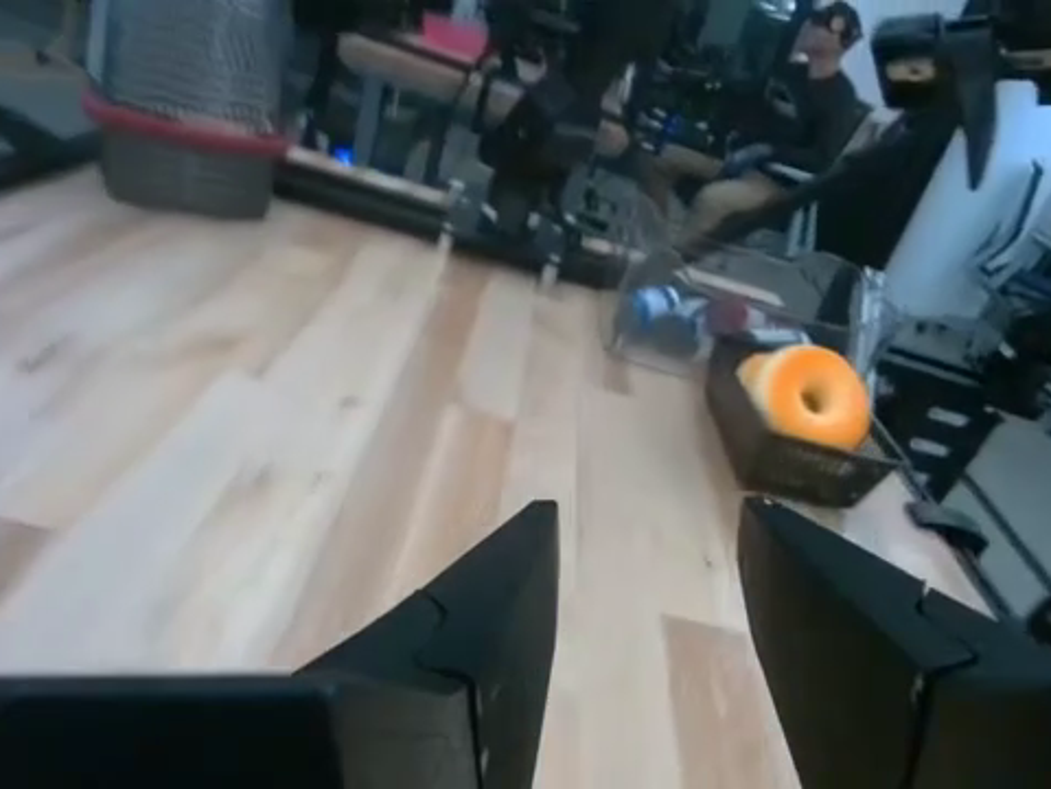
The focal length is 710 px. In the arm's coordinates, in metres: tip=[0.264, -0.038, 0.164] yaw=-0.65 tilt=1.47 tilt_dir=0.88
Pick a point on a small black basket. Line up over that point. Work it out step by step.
Small black basket: at (787, 467)
Spot straight below the gripper: below the image
Gap right in the image ≈ 0.169 m
Gap up in the image ≈ 0.315 m
Image right, in the arm's axes = (cos(yaw), sin(yaw)) = (cos(-0.65), sin(-0.65)) = (0.796, -0.605)
Image up, in the arm's axes = (-sin(yaw), cos(yaw)) = (0.605, 0.796)
Move = gap right × image right + gap up × image up = 0.169 × (0.796, -0.605) + 0.315 × (0.605, 0.796) = (0.325, 0.148) m
Goal = tip + move = (0.264, -0.038) + (0.325, 0.148) = (0.589, 0.110) m
Length of the move = √(0.325² + 0.148²) = 0.357 m
Lined up to begin with (within 0.02 m)? 0.357 ≥ 0.02, so no
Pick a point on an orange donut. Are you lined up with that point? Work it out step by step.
Orange donut: at (811, 386)
Spot straight below the gripper: below the image
Gap right in the image ≈ 0.172 m
Gap up in the image ≈ 0.342 m
Image right, in the arm's axes = (cos(yaw), sin(yaw)) = (cos(-0.65), sin(-0.65)) = (0.796, -0.605)
Image up, in the arm's axes = (-sin(yaw), cos(yaw)) = (0.605, 0.796)
Move = gap right × image right + gap up × image up = 0.172 × (0.796, -0.605) + 0.342 × (0.605, 0.796) = (0.344, 0.168) m
Goal = tip + move = (0.264, -0.038) + (0.344, 0.168) = (0.608, 0.130) m
Length of the move = √(0.344² + 0.168²) = 0.383 m
Lined up (within 0.02 m)? 0.383 ≥ 0.02, so no
